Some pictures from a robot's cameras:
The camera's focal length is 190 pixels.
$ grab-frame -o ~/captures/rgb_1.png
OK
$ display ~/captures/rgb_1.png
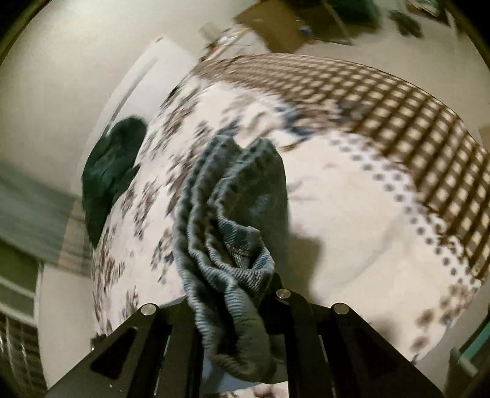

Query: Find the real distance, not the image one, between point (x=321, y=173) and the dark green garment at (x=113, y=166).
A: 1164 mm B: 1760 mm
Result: A: 1164 mm
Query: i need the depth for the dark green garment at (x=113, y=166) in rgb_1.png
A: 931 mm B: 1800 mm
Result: A: 931 mm
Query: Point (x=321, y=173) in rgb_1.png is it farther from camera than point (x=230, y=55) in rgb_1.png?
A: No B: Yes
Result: A: No
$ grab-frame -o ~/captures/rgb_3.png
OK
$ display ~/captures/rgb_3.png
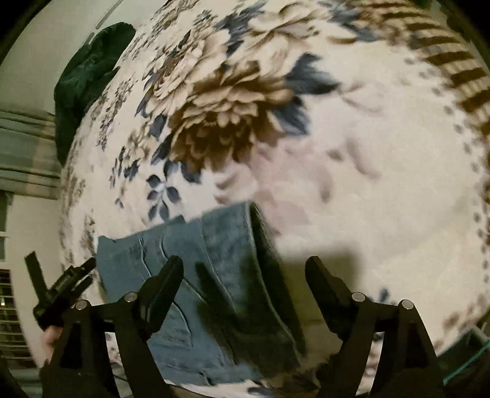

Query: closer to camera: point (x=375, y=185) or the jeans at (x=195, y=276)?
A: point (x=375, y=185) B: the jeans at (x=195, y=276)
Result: A: point (x=375, y=185)
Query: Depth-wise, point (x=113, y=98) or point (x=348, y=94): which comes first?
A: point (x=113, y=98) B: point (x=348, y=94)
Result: B: point (x=348, y=94)
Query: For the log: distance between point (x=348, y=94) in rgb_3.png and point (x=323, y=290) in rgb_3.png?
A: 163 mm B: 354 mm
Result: A: 163 mm
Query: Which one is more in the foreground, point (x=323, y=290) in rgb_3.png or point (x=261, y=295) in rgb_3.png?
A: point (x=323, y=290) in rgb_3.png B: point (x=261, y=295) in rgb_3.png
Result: A: point (x=323, y=290) in rgb_3.png
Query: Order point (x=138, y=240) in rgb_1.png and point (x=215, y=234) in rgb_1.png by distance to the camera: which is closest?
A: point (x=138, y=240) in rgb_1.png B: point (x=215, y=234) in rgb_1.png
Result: B: point (x=215, y=234) in rgb_1.png
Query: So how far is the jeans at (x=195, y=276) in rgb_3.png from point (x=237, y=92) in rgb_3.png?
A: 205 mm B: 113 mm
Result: A: 205 mm
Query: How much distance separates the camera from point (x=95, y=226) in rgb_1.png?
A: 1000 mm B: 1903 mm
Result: A: 1000 mm
